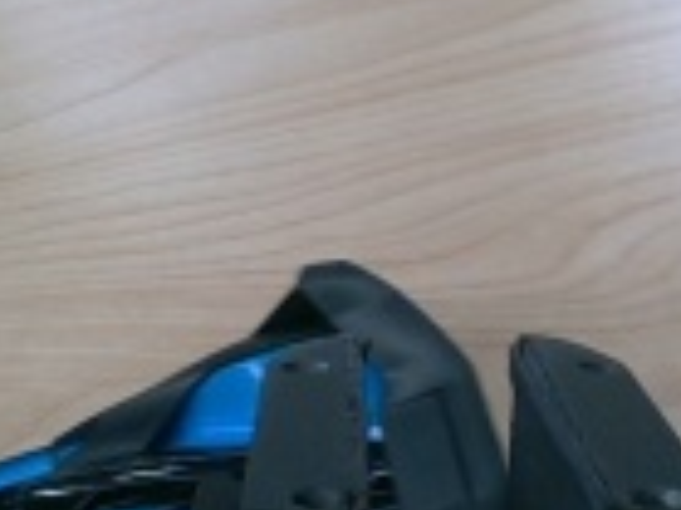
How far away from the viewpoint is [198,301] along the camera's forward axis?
20.3 cm

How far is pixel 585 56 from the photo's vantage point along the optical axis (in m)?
0.209

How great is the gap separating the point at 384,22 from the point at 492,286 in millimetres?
82

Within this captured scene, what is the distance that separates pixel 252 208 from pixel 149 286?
0.026 metres

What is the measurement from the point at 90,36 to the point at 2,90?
0.086 feet

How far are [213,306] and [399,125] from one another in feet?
0.171

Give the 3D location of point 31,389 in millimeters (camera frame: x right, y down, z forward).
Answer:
(-59, 26, 204)

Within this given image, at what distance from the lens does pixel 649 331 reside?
6.47 inches

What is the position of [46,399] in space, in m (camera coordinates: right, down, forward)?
(-0.056, 0.028, 0.200)

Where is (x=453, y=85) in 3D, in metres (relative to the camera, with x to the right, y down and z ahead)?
(0.023, -0.033, 0.217)

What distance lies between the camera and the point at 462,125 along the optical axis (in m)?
0.209

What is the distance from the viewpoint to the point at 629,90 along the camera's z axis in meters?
0.199

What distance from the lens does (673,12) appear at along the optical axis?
0.684 feet

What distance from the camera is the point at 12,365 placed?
0.689 ft

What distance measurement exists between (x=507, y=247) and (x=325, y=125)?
56 mm

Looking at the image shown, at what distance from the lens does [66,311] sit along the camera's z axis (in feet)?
0.704

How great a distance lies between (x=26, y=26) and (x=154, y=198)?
9.3 cm

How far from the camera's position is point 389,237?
0.645 ft

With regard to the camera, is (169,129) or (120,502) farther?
(169,129)
